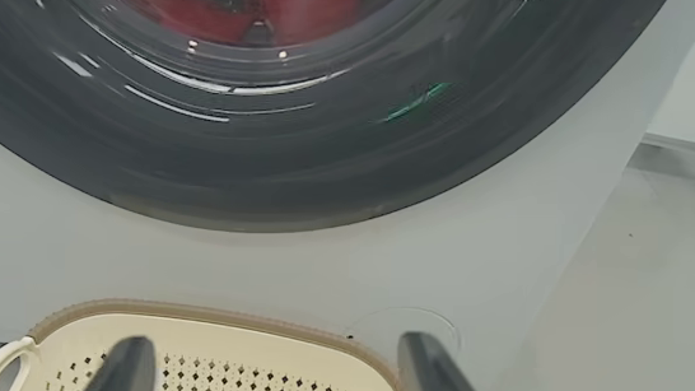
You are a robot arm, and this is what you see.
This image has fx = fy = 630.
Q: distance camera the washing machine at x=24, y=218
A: 0.416 metres.
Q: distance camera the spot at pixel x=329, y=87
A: 0.382 metres.
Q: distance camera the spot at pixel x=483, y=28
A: 0.360 metres.
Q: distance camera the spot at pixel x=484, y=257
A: 0.465 metres.
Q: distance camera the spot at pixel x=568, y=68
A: 0.348 metres.
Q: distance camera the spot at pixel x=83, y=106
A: 0.344 metres.
